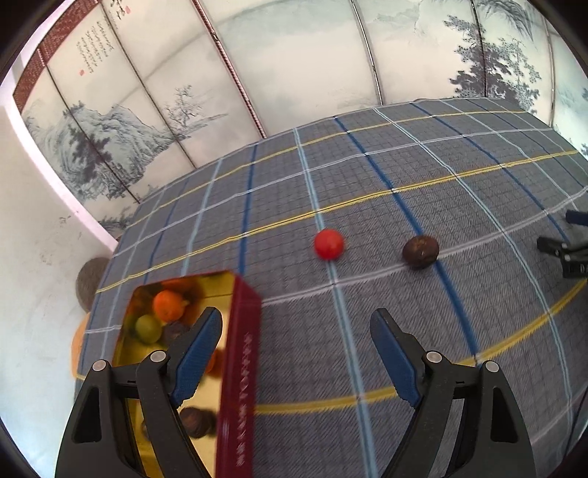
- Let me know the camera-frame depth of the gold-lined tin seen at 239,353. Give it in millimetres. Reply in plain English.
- The range from the camera to the gold-lined tin seen at 239,353 is 163 mm.
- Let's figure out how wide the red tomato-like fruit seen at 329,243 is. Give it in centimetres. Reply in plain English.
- The physical width of the red tomato-like fruit seen at 329,243 comes out to 3.2 cm.
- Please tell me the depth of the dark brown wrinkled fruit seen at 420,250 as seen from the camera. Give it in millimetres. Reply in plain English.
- The estimated depth of the dark brown wrinkled fruit seen at 420,250 from the camera is 179 mm.
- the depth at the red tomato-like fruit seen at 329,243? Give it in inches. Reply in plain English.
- Looking through the camera, the red tomato-like fruit seen at 329,243 is about 8.6 in away.
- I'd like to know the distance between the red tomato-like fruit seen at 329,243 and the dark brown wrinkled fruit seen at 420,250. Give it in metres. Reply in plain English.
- The 3D distance between the red tomato-like fruit seen at 329,243 and the dark brown wrinkled fruit seen at 420,250 comes to 0.088 m.
